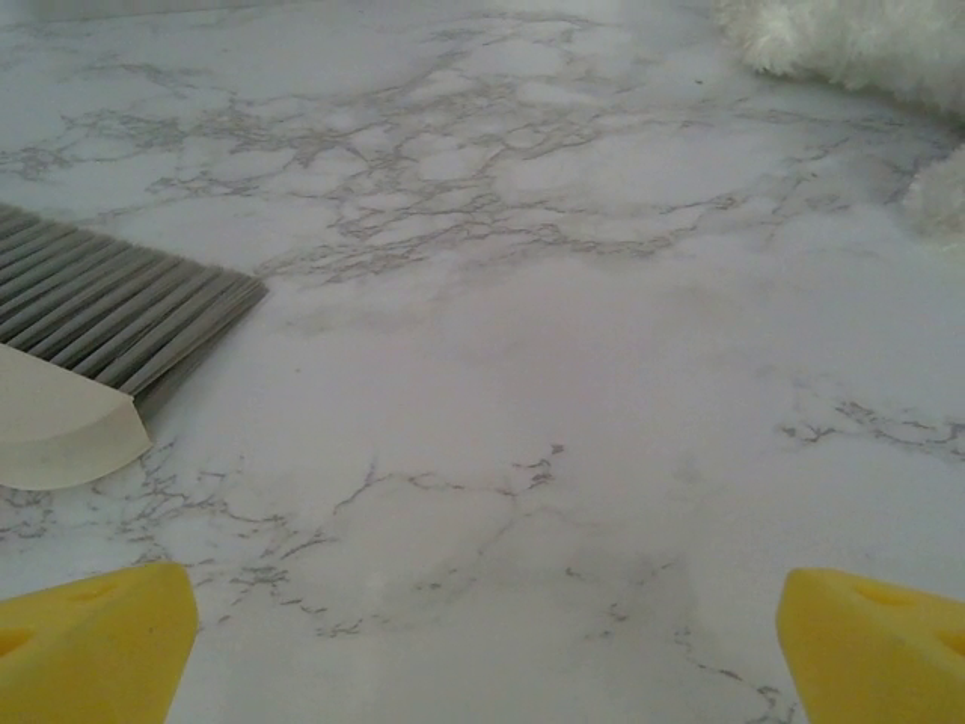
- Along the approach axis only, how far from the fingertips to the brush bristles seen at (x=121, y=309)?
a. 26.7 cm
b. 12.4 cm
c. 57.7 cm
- b
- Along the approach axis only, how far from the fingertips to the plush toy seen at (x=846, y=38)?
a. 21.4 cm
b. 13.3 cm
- a
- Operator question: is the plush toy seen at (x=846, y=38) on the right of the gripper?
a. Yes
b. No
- a
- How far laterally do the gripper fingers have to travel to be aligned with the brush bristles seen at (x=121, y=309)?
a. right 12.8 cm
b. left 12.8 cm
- b
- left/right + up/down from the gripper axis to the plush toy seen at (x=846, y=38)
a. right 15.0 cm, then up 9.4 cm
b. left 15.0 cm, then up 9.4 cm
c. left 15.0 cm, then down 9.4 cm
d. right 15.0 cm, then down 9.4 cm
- a
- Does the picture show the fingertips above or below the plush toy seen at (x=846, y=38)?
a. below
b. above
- a
